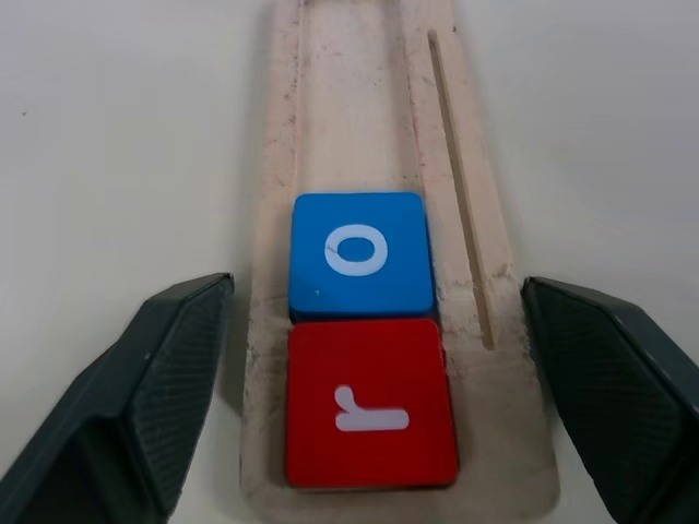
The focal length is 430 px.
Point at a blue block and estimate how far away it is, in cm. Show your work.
Location: (360, 251)
Opposite edges: (291, 256), (429, 254)
Span in pixels = √((429 - 291)² + (256 - 254)²) = 138 px
Physical span ≈ 3.1 cm
Distance = focal length · physical span / span in pixels = 430 · 3.1 / 138 = 9.7 cm
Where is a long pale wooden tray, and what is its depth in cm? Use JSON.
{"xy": [375, 109], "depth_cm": 12.5}
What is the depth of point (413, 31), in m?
0.133
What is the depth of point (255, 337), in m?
0.093
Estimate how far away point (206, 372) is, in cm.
8.2
